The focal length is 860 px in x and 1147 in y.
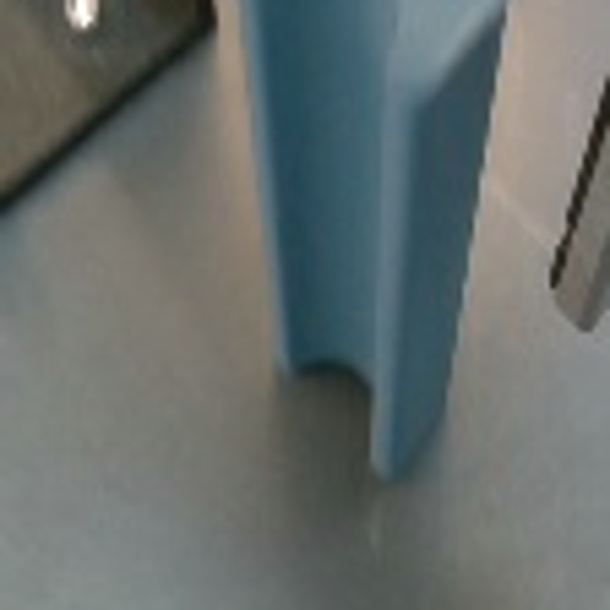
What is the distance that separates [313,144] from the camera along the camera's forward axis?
0.159 meters

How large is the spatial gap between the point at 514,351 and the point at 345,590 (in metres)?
0.062

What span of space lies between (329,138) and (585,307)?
0.179ft

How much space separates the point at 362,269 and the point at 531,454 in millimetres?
56

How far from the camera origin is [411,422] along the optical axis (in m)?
0.188

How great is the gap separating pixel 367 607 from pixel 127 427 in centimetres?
6.5

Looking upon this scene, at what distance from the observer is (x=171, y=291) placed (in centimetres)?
22.3

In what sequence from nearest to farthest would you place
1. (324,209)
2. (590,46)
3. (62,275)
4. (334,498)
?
(324,209) < (334,498) < (62,275) < (590,46)

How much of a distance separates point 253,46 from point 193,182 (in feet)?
0.327

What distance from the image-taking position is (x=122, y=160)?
24.0 cm

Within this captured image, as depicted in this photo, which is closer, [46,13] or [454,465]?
[454,465]

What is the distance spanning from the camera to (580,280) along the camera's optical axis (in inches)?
4.88

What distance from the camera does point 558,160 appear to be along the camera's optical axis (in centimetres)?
23.5

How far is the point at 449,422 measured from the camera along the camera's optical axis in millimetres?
205

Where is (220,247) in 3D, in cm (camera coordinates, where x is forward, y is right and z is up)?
(22.8, -2.2, 1.2)

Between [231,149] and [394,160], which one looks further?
[231,149]

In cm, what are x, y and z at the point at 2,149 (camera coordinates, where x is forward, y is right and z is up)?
(23.5, -8.3, 3.2)

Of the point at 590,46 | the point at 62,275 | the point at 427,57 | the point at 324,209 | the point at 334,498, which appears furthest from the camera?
the point at 590,46

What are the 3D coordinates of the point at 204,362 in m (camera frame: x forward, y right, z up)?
(0.214, -0.025, -0.010)

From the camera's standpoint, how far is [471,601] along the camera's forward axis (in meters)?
0.188

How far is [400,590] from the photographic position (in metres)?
0.190

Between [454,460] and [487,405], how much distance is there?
0.014 meters

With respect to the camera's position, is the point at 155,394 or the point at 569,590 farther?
the point at 155,394
